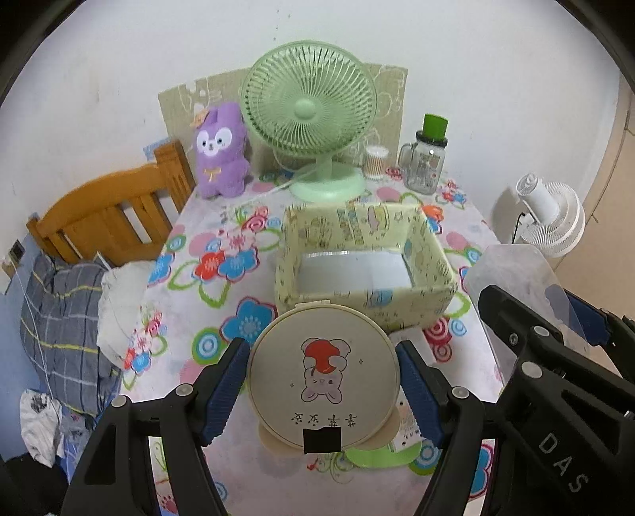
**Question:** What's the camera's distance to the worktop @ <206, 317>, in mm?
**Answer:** 329

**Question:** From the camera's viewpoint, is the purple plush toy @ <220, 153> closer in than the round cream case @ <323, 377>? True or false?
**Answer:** False.

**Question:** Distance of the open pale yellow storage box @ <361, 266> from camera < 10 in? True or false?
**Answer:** False.

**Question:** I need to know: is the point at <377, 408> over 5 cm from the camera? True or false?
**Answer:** True.

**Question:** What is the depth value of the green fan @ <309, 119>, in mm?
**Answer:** 307

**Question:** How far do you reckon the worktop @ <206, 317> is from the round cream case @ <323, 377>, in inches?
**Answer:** 11.1

